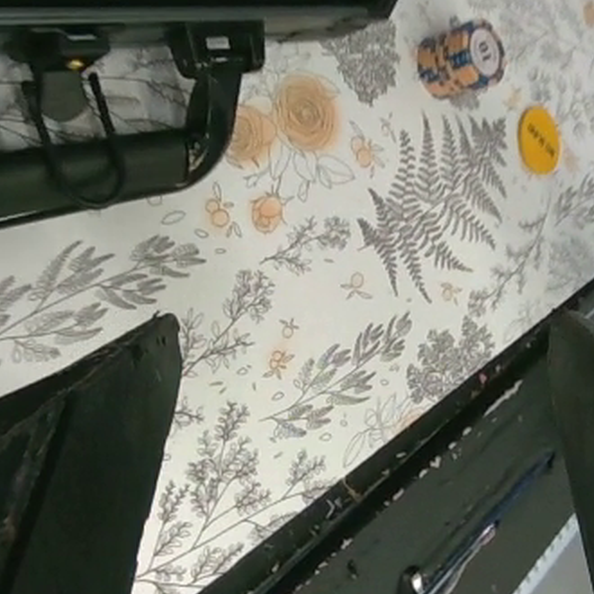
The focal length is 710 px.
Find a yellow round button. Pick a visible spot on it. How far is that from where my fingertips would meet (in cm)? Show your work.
Where the fingertips would meet: pixel (361, 334), depth ~ 14.9 cm
Yellow round button: pixel (537, 126), depth ~ 50.0 cm
Forward = object depth - fingertip depth = 50.0 - 14.9 = 35.1 cm
Right of the fingertips ~ 12.0 cm
Down from the fingertips ~ -10.1 cm
Distance = sqrt(forward**2 + right**2 + down**2) = sqrt(35.1**2 + 12.0**2 + (-10.1)**2) = 38.4 cm
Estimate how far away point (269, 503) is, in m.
0.33
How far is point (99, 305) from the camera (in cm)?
27.7
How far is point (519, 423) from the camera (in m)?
0.46
